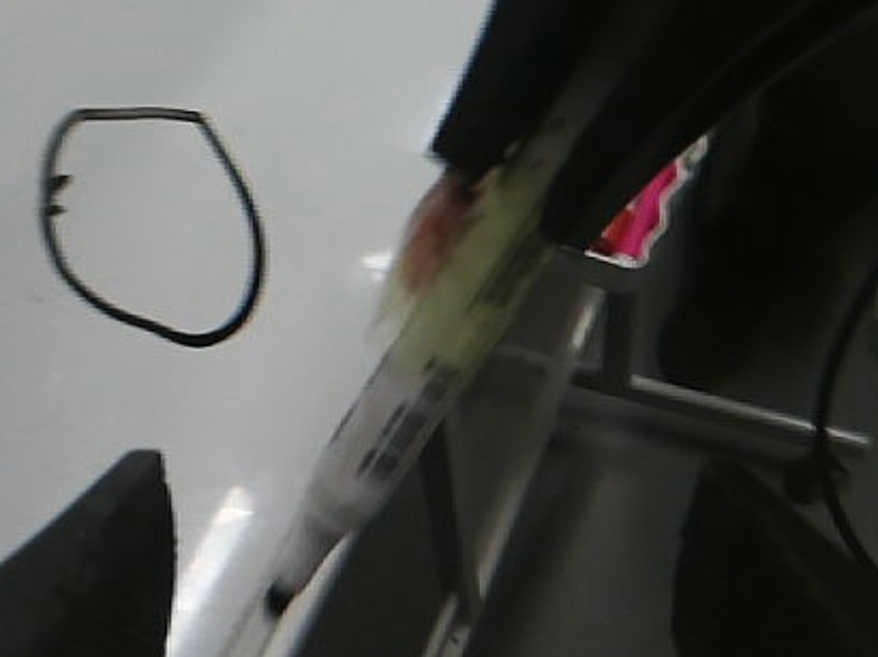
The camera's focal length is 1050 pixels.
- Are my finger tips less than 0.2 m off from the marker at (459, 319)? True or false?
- True.
